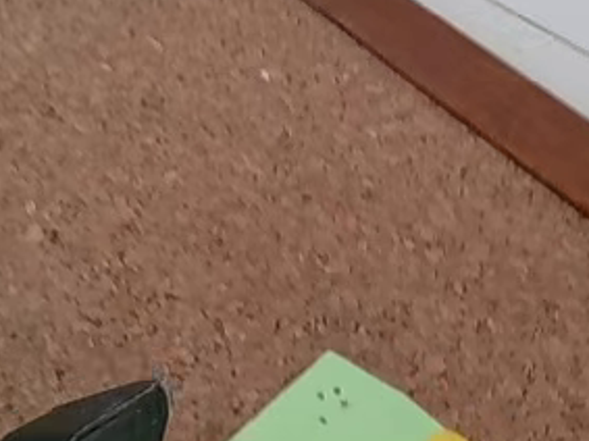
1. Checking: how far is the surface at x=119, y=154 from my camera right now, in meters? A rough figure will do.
It's roughly 0.17m from the lens.
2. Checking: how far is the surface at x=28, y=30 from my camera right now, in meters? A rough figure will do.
It's roughly 0.20m from the lens.
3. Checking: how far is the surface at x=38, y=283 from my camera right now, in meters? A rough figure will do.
It's roughly 0.14m from the lens.
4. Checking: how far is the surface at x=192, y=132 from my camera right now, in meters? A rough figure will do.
It's roughly 0.17m from the lens.
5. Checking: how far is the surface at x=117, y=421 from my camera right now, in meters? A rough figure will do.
It's roughly 0.08m from the lens.
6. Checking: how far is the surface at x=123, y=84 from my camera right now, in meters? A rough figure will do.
It's roughly 0.18m from the lens.
